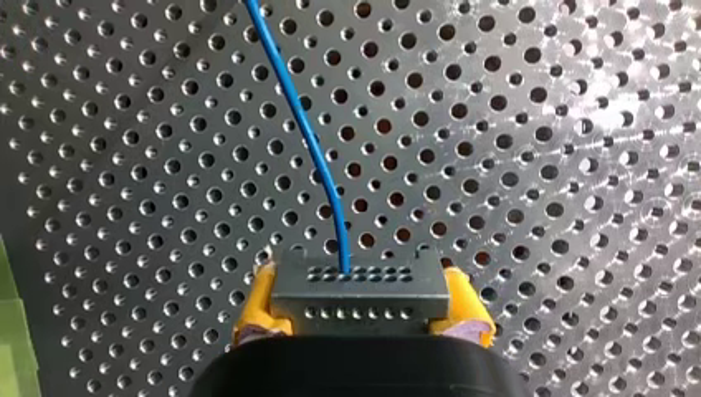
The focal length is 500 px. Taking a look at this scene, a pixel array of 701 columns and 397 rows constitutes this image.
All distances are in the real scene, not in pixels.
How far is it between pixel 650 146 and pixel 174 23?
25.8cm

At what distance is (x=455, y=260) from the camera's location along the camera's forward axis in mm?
272

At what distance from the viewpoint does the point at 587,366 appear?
0.273 m

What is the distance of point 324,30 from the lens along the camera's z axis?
0.263 metres

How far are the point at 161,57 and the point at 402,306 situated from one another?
22.1 cm

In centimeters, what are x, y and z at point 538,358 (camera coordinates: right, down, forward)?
(10.4, 8.1, 27.9)

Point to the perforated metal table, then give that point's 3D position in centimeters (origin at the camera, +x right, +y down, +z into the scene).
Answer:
[536,124], at (9.5, -4.5, 25.9)

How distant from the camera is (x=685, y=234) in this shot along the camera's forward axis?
25.9 centimetres

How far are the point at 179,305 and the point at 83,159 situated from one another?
0.327 ft

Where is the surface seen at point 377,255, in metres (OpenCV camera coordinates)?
(0.014, 0.024, 0.276)

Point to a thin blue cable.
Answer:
(309, 134)

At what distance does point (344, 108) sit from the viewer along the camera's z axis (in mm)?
268

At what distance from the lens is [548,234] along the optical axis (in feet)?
0.872

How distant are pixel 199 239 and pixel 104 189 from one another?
0.061 metres

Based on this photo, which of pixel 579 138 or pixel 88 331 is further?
pixel 88 331

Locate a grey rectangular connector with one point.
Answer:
(361, 286)

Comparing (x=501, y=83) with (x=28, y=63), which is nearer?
(x=501, y=83)

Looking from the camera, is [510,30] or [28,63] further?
[28,63]

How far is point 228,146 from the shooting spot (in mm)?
277

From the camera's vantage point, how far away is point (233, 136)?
27.6 cm
